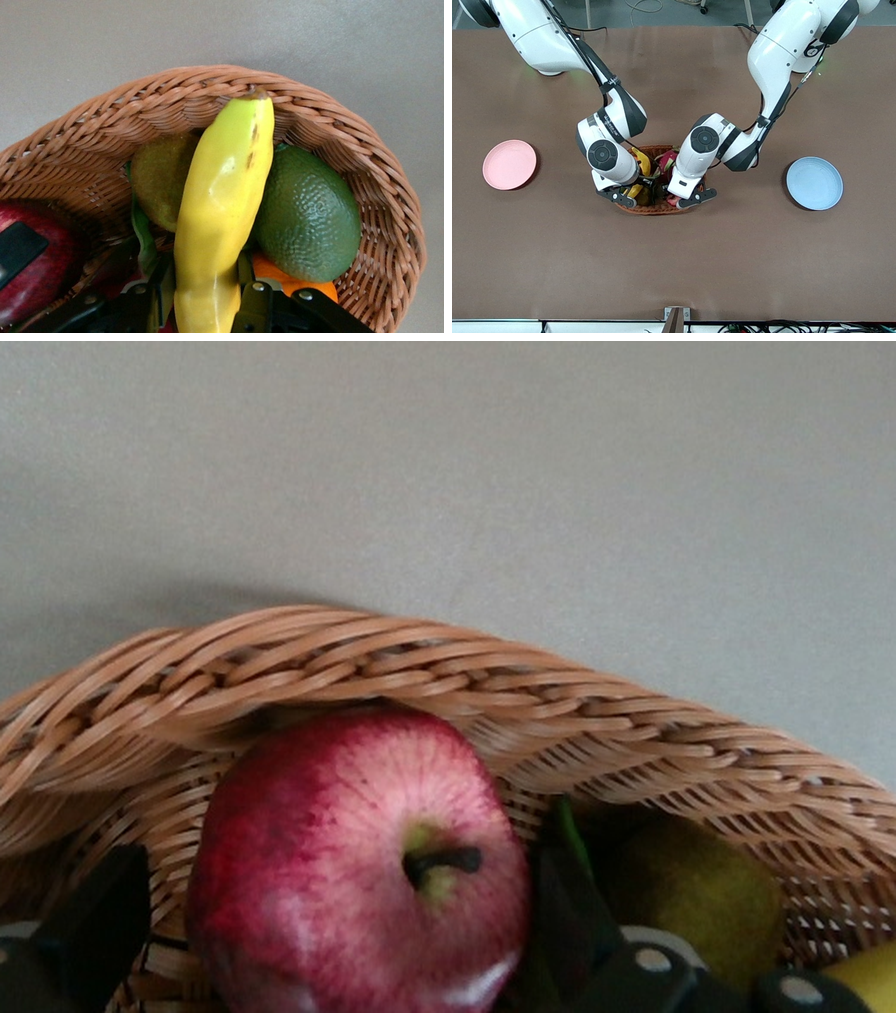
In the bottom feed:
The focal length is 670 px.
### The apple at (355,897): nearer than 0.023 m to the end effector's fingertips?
no

